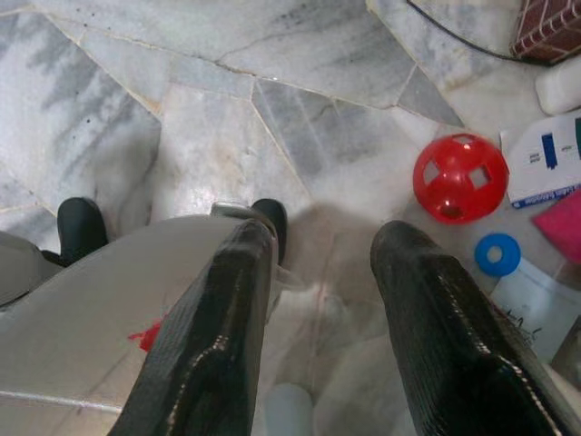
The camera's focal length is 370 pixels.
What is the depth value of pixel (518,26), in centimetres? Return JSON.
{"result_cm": 61.0}
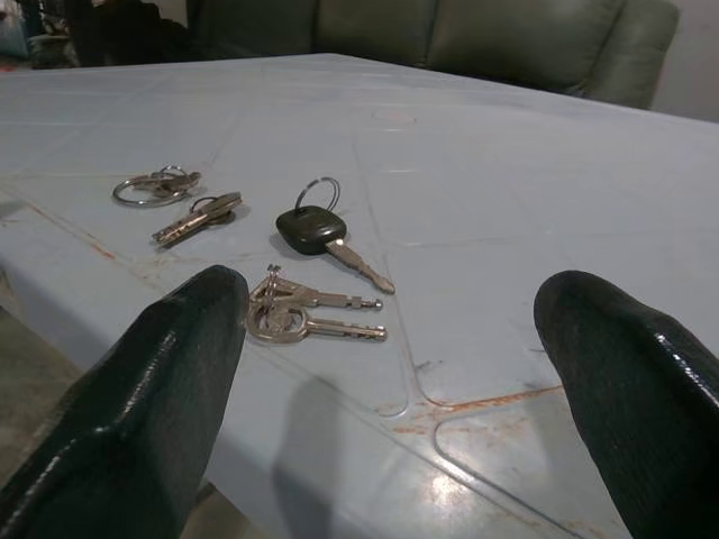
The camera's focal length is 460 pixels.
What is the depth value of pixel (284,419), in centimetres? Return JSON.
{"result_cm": 14.3}
